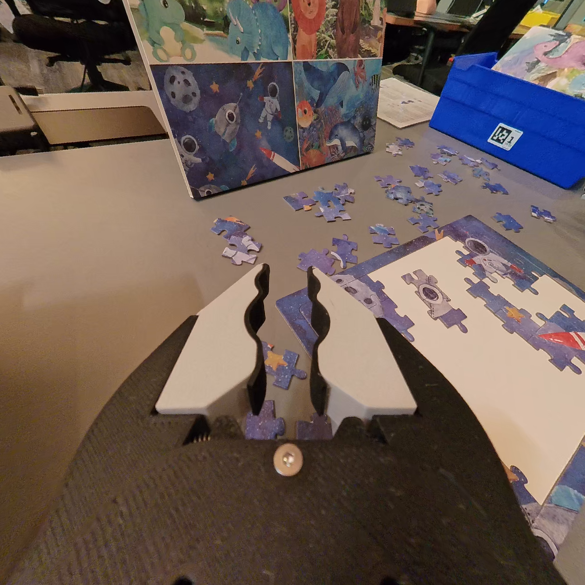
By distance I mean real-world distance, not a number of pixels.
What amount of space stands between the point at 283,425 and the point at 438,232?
0.277m

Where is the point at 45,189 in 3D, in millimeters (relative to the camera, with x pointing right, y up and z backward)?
(-252, 105, -251)

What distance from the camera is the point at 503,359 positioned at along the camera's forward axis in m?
0.203

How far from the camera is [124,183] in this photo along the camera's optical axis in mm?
272

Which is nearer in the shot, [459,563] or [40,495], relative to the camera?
[459,563]

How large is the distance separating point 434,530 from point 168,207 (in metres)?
0.298

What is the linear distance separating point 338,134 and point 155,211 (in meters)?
0.264

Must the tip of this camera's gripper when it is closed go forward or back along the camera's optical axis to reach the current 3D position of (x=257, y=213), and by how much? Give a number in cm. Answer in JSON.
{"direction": "forward", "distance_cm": 12.0}

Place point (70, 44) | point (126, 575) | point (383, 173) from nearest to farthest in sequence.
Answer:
point (126, 575) → point (383, 173) → point (70, 44)

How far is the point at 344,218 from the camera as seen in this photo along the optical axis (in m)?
0.288

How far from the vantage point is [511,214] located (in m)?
0.342

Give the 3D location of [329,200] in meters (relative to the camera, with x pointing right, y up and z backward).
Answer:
(0.046, 0.114, -0.306)

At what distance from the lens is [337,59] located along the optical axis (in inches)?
11.65

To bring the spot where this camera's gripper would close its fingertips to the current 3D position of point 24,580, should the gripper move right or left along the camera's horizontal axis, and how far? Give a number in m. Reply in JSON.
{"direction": "left", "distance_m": 0.043}

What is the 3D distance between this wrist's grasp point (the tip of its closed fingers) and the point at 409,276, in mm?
149

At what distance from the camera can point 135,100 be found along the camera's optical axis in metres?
0.398

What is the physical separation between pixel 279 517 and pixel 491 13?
2424 mm

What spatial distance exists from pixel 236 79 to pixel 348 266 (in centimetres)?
21.6

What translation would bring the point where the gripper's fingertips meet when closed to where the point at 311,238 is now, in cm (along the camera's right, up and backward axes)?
(2.1, 4.4, -10.9)

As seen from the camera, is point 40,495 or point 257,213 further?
point 257,213

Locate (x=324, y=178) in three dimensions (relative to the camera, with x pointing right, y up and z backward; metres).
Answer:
(0.044, 0.155, -0.334)

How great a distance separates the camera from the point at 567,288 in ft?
0.866

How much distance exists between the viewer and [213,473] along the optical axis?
0.158 ft

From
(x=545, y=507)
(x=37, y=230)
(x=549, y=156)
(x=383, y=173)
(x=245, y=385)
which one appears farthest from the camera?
(x=549, y=156)

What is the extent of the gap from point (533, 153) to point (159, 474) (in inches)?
24.62

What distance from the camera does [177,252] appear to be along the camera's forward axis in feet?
0.741

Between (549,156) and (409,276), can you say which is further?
(549,156)
